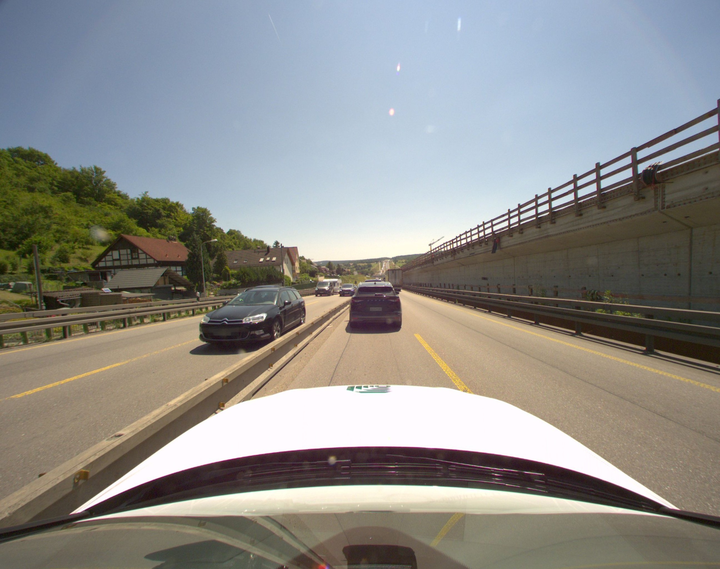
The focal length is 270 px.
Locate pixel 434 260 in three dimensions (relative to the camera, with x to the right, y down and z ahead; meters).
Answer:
(9.53, -3.04, 36.75)

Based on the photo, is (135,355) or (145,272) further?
(145,272)

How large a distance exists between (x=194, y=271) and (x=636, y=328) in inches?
1641

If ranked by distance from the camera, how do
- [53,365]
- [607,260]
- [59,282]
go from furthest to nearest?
1. [59,282]
2. [607,260]
3. [53,365]

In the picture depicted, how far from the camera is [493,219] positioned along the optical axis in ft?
61.7

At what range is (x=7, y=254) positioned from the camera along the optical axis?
115 ft

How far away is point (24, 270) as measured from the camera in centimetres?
3101

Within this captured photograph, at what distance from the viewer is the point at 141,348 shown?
6.86m

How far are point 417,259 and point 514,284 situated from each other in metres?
37.1

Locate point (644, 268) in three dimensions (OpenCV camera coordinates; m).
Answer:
(10.16, -0.53, 9.80)

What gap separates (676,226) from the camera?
860 cm

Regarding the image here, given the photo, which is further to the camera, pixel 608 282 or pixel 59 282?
pixel 59 282

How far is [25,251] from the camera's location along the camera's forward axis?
3562 centimetres

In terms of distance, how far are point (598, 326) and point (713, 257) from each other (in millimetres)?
3790

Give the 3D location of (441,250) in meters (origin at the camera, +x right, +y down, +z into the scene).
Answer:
(9.41, -3.87, 33.00)

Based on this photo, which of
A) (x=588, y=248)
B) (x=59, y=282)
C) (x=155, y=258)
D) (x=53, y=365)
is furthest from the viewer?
(x=155, y=258)

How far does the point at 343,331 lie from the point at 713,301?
946cm

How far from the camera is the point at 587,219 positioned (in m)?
11.0

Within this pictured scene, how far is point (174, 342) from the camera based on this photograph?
7.41 meters

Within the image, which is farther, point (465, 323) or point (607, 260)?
point (607, 260)

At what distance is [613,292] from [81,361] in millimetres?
14842

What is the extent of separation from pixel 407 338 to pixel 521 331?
12.3 ft

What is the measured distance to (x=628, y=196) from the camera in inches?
363
